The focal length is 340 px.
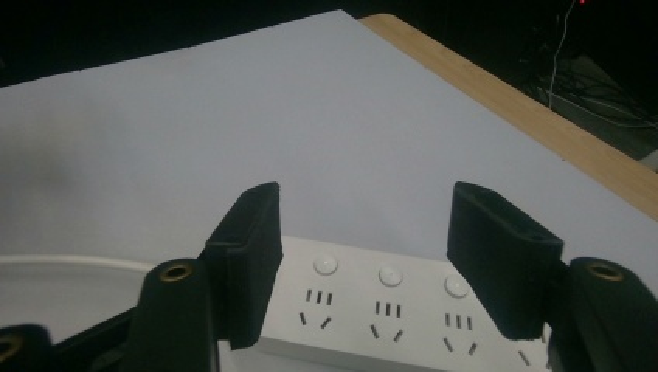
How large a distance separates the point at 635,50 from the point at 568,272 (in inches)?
79.44

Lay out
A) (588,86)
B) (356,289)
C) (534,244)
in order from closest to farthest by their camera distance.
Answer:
(534,244) < (356,289) < (588,86)

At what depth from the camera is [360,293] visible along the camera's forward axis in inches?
8.28

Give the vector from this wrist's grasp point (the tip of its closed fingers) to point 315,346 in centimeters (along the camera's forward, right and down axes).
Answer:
(7.7, -1.6, 8.4)

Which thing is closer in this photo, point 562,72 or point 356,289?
point 356,289

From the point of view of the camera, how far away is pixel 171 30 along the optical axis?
47.8cm

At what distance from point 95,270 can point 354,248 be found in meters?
0.190

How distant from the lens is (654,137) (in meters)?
1.629

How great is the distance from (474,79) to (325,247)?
1.186ft

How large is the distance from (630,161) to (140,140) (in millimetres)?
524

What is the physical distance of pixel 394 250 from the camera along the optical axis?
26.8 cm

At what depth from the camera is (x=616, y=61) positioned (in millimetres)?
1575

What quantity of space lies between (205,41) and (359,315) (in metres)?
0.481

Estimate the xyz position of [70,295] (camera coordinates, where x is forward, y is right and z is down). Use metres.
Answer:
(0.233, -0.180, 0.076)

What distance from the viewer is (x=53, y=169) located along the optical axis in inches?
12.07

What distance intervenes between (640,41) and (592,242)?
176.6 centimetres

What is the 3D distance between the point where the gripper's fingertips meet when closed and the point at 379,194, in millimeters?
197

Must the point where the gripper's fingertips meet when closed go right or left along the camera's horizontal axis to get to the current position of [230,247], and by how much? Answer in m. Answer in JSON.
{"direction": "left", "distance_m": 0.029}

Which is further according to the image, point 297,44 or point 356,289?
point 297,44

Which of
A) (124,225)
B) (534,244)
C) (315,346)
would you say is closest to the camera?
(534,244)

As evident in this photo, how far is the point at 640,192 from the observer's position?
32.9cm

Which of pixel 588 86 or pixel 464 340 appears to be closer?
pixel 464 340

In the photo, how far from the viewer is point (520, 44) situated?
186.6 centimetres

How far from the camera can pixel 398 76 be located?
43.7 cm

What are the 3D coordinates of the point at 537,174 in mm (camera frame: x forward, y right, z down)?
(330, 206, -11)

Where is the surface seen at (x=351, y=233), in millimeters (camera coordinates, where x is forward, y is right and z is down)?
(277, 19, 39)

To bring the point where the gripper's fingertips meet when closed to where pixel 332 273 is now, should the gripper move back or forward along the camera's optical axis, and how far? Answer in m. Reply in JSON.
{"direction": "forward", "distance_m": 0.106}
